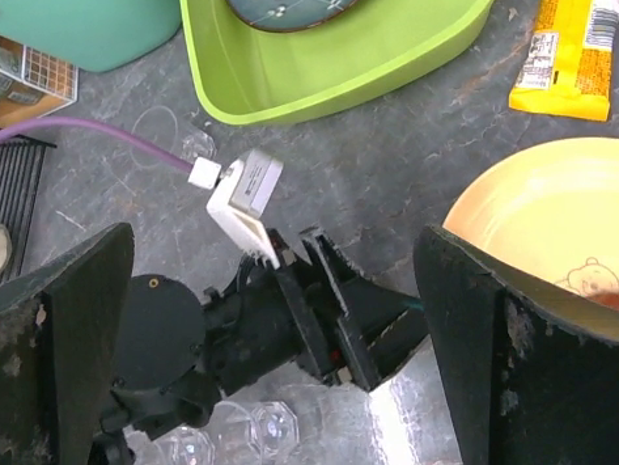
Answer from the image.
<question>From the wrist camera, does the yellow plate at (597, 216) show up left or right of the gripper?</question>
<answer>right</answer>
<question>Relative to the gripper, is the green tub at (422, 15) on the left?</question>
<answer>No.</answer>
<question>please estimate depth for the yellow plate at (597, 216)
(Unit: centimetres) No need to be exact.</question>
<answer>35</answer>
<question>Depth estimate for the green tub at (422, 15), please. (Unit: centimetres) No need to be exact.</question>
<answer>45</answer>
